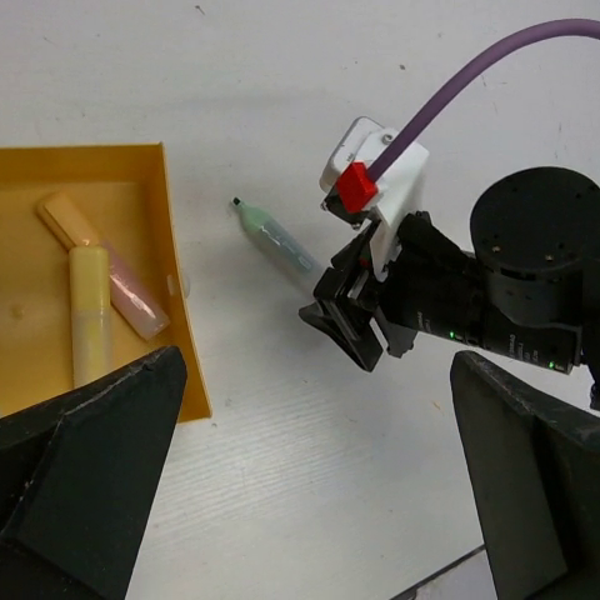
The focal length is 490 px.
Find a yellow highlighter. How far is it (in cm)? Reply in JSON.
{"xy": [90, 300], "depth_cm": 31.9}
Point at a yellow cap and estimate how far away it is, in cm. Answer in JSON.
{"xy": [88, 259], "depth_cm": 31.9}
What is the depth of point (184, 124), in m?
0.394
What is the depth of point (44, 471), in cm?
8.1
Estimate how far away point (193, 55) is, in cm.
40.5
